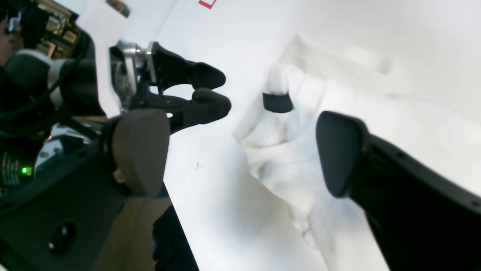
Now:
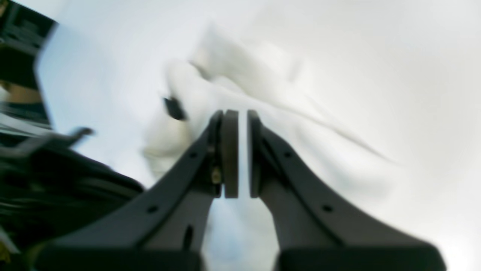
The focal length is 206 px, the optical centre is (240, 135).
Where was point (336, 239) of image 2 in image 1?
on the gripper
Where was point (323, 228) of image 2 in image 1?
on the gripper
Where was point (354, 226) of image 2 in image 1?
on the gripper
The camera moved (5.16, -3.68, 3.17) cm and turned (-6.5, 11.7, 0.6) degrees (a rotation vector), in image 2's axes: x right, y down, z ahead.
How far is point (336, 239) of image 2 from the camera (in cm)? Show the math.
Match in image 1: it moves with the camera, so can't triangulate
Estimated depth ≈ 5.0 cm
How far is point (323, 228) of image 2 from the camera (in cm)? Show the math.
Match in image 1: it moves with the camera, so can't triangulate
Estimated depth ≈ 5.3 cm
